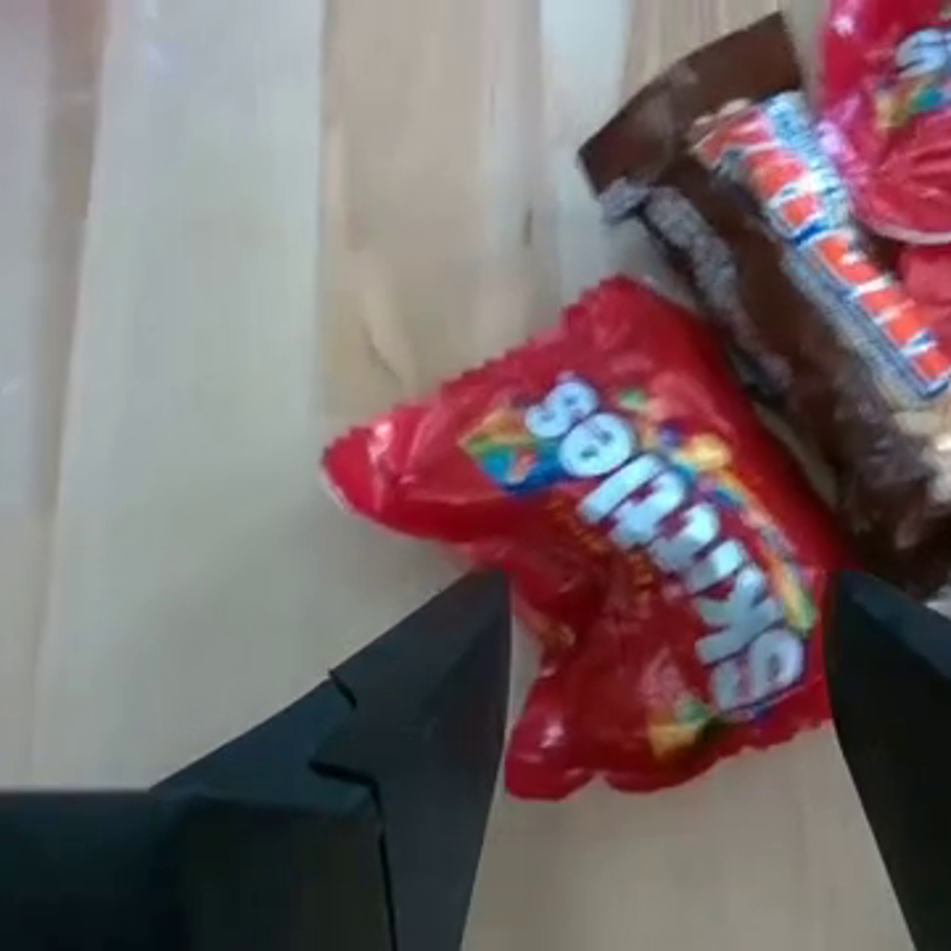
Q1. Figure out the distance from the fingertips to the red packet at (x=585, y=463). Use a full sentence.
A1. The distance from the fingertips to the red packet at (x=585, y=463) is 2.5 centimeters.

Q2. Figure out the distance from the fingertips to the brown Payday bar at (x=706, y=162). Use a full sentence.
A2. The distance from the fingertips to the brown Payday bar at (x=706, y=162) is 7.1 centimeters.

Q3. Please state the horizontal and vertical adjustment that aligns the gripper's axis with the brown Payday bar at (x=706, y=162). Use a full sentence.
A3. To center the brown Payday bar at (x=706, y=162) on the tool axis, the gripper moves 0.5 centimeters to the right and 5.4 centimeters up.

